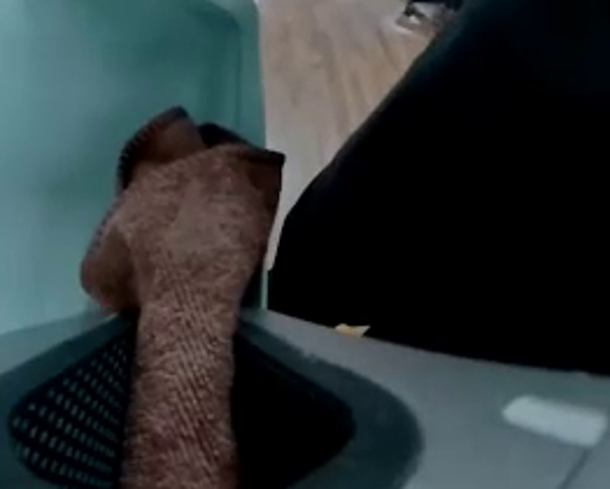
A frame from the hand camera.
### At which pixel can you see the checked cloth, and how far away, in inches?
I don't see a checked cloth.

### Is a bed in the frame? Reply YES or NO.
NO

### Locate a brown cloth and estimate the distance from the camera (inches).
(199,217), 4 inches

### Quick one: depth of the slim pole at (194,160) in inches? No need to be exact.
I can't answer that: there isn't a slim pole in the photo.

